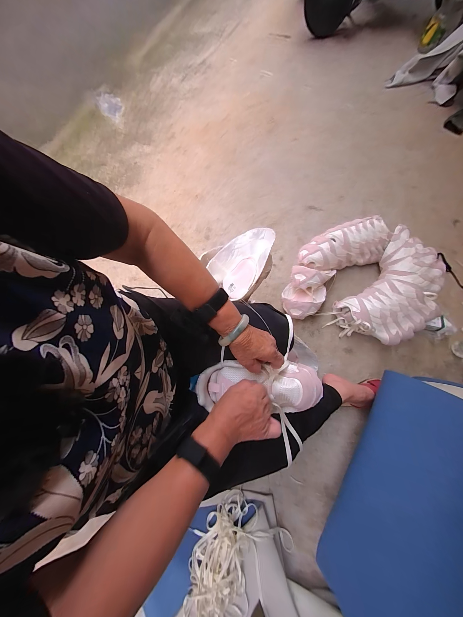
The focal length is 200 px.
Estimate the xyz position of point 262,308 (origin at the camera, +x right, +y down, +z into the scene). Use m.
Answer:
(0.068, -0.001, 0.440)

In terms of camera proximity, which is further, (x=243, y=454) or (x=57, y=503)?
(x=243, y=454)

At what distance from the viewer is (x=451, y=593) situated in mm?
393

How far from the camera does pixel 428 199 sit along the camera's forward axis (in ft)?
3.29

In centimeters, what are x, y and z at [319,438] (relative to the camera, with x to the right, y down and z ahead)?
(30.4, 45.1, 69.9)

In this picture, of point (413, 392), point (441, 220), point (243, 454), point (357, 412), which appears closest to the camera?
point (243, 454)

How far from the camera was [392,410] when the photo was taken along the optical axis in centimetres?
57.8

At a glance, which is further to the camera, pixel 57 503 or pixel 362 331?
pixel 362 331

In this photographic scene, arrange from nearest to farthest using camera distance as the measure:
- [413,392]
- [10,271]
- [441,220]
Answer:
1. [10,271]
2. [413,392]
3. [441,220]

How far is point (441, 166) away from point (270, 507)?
69.44 inches

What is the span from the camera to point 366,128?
113.7 cm

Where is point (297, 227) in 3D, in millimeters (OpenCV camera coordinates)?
(314, -386, 963)

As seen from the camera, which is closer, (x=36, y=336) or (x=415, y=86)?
(x=36, y=336)

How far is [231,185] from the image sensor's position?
3.415 ft

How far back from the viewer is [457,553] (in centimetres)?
41.5

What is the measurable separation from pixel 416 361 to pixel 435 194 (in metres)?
0.87

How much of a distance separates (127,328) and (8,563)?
0.18 meters

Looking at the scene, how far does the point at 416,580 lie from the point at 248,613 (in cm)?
43.8

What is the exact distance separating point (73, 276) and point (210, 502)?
2.590 ft

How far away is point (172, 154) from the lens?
3.836 feet

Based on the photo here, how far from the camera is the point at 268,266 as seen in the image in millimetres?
501

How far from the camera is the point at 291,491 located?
658 millimetres

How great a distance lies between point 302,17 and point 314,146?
5.206 ft
